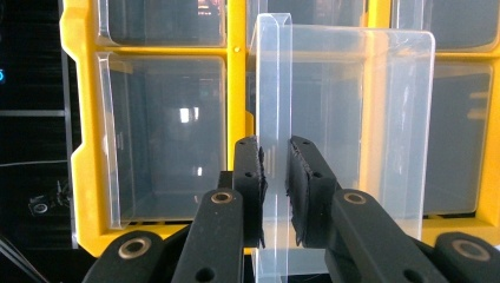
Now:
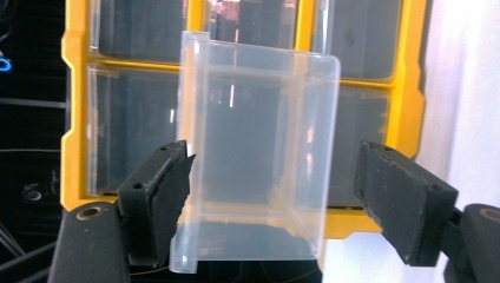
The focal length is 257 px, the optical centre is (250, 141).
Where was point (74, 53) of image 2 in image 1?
[78, 40]
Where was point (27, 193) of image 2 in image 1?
[33, 207]
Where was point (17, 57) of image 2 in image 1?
[9, 66]
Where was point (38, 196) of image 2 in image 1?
[44, 208]
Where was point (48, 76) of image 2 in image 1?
[44, 84]
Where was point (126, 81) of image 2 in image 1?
[148, 74]
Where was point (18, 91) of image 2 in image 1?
[14, 102]
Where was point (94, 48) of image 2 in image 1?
[104, 32]
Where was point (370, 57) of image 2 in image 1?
[463, 19]
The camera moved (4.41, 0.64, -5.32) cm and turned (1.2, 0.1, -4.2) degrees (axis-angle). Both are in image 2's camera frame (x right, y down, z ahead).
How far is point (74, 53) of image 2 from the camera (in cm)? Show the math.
In image 1: (78, 40)
Lens distortion: small
With the camera's turn undone = (78, 40) rotated by (-1.2, -0.1, 4.2) degrees = (86, 34)
Disparity in y = 34 - 53 = -19 px
Pixels from centre = 34 - 141 = -107 px
Depth = (focal length × move down - pixels from centre × move ahead) / disparity = (257 × 0.64 - (-107) × (-5.32)) / (-19) = (164.48 - 569.24) / (-19) = -404.76 / (-19) = 21.3 cm
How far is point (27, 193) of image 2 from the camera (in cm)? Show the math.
In image 1: (33, 207)
Lens distortion: small
With the camera's turn undone = (33, 207) rotated by (-1.2, -0.1, 4.2) degrees = (27, 197)
Disparity in y = 197 - 193 = 4 px, too small to triangulate
Depth ≈ 173.0 cm
